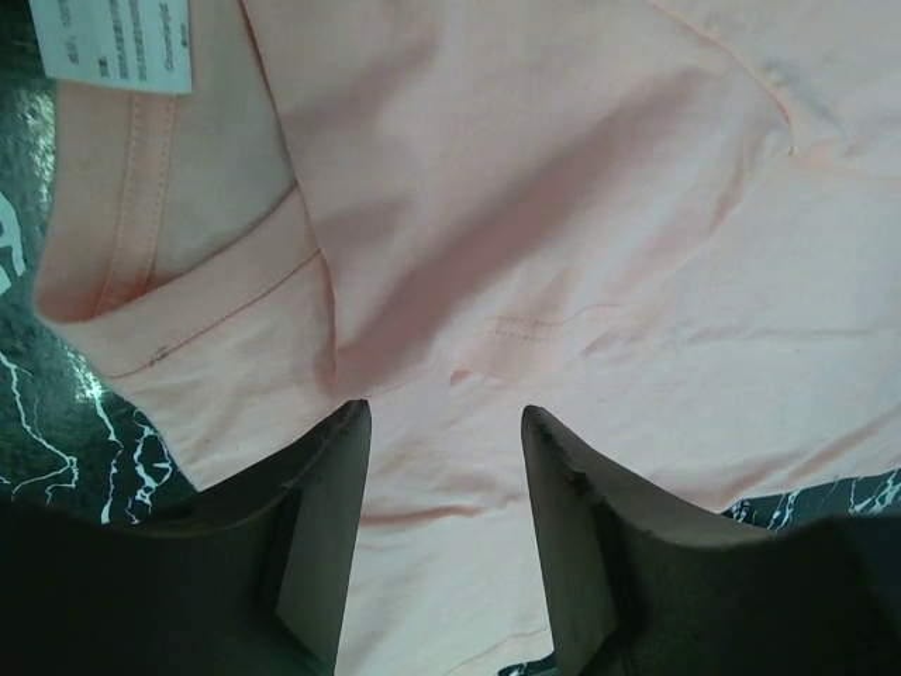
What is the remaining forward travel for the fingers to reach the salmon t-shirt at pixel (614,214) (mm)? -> Approx. 98 millimeters
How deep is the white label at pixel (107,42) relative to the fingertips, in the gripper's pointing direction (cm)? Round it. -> Approx. 6 centimeters
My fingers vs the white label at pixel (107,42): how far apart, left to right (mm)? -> 85 millimeters to the left
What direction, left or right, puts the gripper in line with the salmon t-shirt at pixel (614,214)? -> Right
